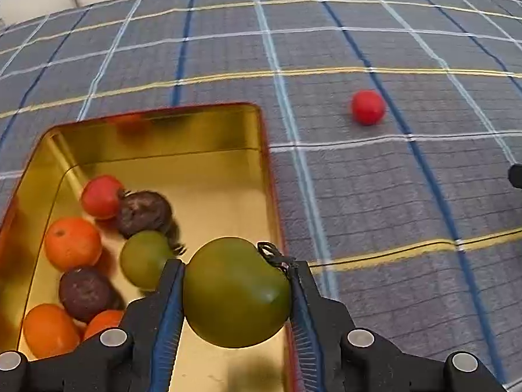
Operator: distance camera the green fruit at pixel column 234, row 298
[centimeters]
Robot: about 10.0 cm
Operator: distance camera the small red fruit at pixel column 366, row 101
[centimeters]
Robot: about 28.6 cm
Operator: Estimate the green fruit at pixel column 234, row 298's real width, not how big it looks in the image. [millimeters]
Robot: about 36 mm
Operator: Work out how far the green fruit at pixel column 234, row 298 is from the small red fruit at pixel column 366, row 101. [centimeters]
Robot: about 24.0 cm
